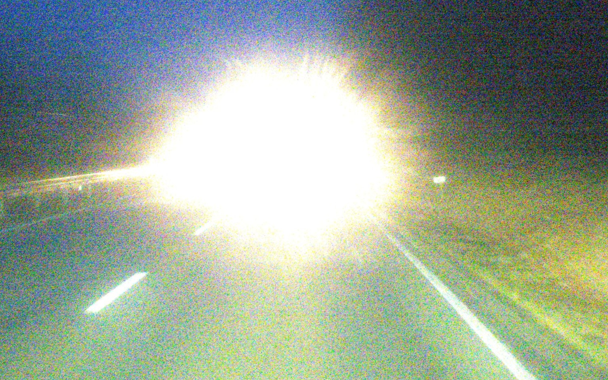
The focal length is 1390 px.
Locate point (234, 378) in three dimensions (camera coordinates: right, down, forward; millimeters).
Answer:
(-458, 1238, 9186)

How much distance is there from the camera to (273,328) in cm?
1184

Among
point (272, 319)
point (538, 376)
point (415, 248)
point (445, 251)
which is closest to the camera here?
point (538, 376)

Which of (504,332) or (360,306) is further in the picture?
(360,306)

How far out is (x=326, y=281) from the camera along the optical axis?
640 inches

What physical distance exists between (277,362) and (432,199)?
27255mm

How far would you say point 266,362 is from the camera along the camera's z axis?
32.7 ft

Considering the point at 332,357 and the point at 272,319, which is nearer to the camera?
the point at 332,357

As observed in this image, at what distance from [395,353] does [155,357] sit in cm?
182

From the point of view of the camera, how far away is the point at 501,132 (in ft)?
152

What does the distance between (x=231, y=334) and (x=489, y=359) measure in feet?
7.18

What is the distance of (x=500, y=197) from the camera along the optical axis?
2923 cm

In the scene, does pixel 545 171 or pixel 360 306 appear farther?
pixel 545 171

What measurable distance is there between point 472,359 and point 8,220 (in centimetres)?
1854

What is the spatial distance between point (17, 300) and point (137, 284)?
1991mm

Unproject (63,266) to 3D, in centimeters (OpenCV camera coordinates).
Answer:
(-305, 96, 1761)

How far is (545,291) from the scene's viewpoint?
13917 millimetres

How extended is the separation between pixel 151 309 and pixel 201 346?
2091 millimetres

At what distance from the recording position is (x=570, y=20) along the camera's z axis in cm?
3486

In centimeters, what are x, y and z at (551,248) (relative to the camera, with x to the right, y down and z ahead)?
(330, 77, 1850)

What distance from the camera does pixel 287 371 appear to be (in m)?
9.59

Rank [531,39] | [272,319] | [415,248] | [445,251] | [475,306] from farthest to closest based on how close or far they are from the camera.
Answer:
[531,39] → [415,248] → [445,251] → [475,306] → [272,319]

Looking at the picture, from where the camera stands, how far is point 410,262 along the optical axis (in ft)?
59.2
